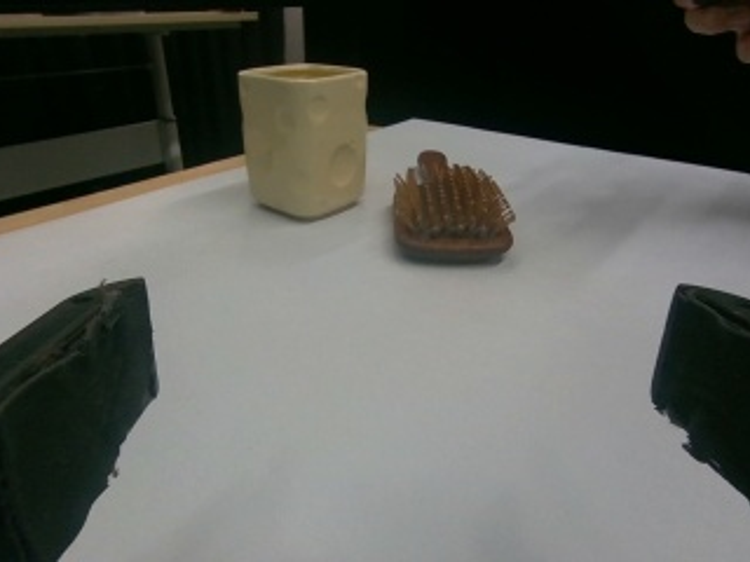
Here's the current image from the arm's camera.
If the box drawn around the cup is expanded until it covers the hairbrush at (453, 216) too, which vertical edge of the box stays where it was, the right or left one?
Answer:
left
Scanning upward from the bottom edge of the image, which of the hairbrush or the cup do you hit last?
Answer:
the cup
If you reflected this image in a mirror held along its bottom edge, would the reflection show the hairbrush to the right or left of the cup?
Answer:
right
